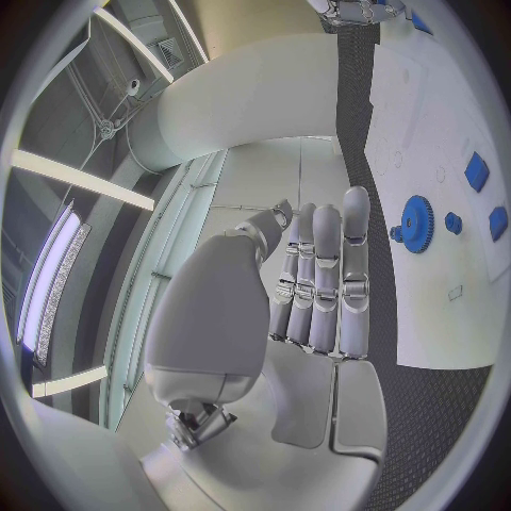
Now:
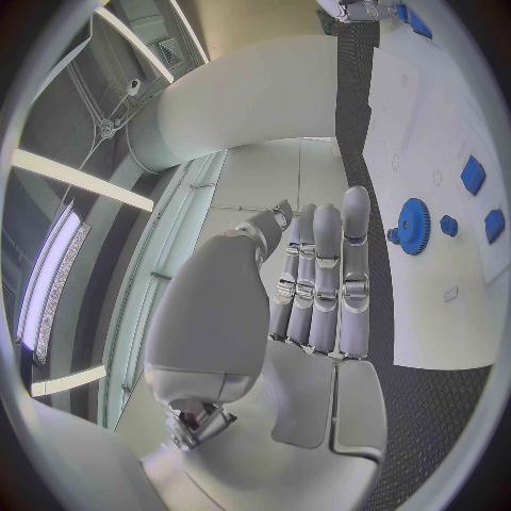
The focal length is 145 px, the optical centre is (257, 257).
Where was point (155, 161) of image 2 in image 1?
[156, 161]
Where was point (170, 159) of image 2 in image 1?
[171, 159]
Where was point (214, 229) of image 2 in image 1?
[214, 229]
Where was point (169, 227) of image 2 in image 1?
[170, 227]
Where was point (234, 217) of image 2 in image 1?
[235, 217]
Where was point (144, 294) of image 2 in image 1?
[145, 294]
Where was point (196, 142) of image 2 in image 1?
[196, 141]
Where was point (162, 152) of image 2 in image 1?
[162, 152]
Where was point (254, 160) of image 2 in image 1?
[255, 159]
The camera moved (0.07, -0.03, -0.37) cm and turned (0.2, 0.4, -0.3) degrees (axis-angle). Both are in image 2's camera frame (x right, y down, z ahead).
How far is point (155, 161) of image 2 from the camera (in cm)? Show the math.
In image 1: (156, 161)
Lens distortion: too large to triangulate
Depth ≈ 144.4 cm
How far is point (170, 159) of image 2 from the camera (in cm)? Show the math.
In image 1: (171, 159)
Lens distortion: too large to triangulate
Depth ≈ 142.3 cm
